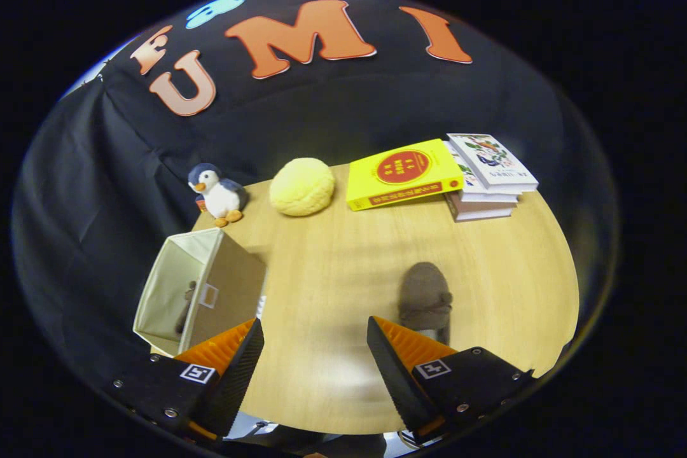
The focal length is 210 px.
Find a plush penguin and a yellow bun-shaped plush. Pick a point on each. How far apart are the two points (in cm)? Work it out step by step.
Plush penguin: at (224, 193), depth ≈ 57.6 cm
Yellow bun-shaped plush: at (300, 191), depth ≈ 45.7 cm
Difference in the image plane ≈ 24.3 cm
Depth difference = 57.6 - 45.7 = 11.9 cm
Straight-line distance = √(difference in the image plane² + depth difference²) = √(24.3² + 11.9²) = 27.1 cm
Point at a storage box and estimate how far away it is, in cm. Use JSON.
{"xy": [235, 277], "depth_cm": 36.1}
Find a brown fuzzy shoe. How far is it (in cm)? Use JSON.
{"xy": [425, 296], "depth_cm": 25.4}
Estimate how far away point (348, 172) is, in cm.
58.3
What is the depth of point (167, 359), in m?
0.065
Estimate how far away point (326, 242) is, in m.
0.464
